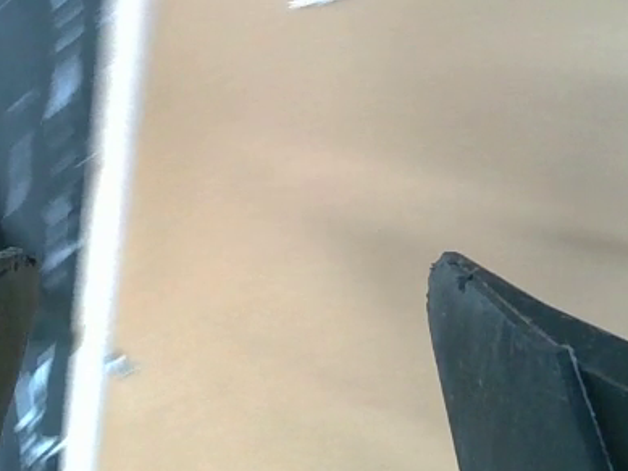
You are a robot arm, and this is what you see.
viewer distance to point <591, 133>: 9 inches
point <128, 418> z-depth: 14 inches
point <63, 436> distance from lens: 16 inches
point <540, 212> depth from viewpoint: 10 inches
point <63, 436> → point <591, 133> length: 13 inches
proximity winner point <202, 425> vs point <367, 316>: Point <367, 316>
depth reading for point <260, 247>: 12 inches
